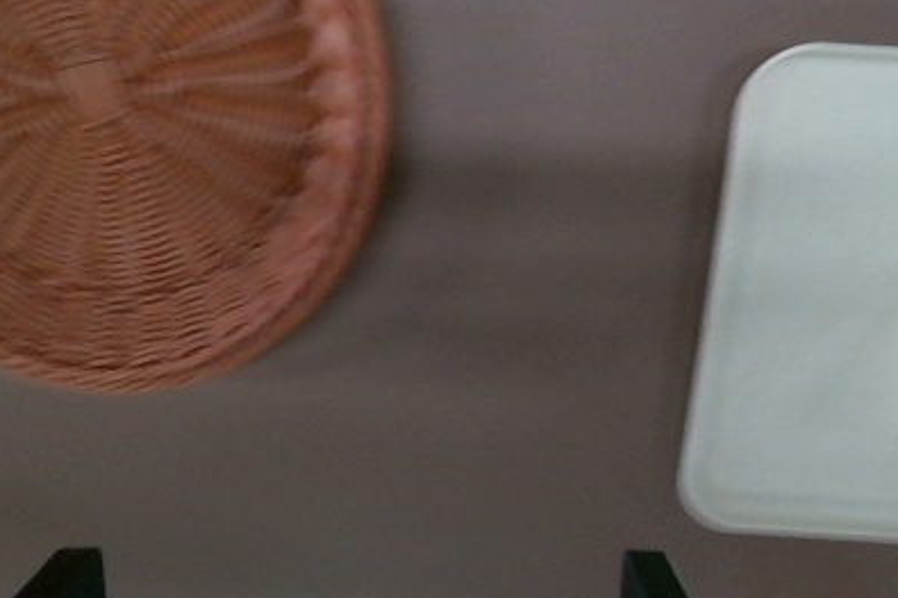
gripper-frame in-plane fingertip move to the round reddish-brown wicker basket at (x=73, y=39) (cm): left: 16.4, up: 12.4
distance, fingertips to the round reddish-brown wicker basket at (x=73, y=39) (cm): 35.8
